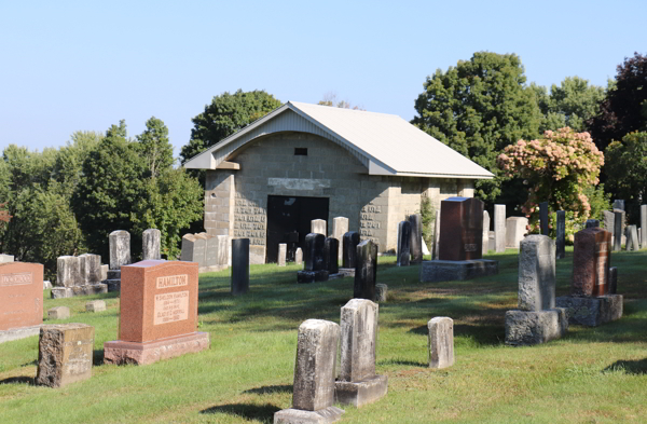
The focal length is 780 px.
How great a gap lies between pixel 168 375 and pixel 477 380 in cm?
377

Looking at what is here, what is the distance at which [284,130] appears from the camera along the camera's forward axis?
28.5m

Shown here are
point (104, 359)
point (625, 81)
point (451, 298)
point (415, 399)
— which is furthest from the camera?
point (625, 81)

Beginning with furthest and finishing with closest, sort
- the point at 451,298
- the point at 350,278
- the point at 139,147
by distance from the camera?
the point at 139,147, the point at 350,278, the point at 451,298

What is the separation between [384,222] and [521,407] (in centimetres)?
1952

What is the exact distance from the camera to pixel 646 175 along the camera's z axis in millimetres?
32062

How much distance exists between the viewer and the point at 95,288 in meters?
20.9

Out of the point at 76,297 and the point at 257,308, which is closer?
the point at 257,308

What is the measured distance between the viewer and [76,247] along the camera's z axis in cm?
4866

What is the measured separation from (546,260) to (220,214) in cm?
2021

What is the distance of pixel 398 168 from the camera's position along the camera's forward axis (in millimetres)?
25953

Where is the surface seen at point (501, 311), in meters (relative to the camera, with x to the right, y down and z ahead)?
(2.89, 1.61, 12.63)

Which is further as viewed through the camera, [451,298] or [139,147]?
[139,147]

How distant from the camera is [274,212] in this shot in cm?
2939

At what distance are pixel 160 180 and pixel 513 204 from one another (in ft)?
66.5

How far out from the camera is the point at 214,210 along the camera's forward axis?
98.9ft

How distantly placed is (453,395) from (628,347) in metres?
2.94

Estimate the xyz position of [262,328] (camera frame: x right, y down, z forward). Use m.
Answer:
(-1.00, 1.91, 12.81)

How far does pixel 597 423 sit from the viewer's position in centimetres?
706

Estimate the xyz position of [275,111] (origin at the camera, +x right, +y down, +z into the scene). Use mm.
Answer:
(-1742, -3640, 28312)

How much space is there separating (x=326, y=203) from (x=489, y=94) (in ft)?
66.3

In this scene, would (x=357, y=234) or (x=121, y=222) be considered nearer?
(x=357, y=234)

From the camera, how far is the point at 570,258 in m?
20.3
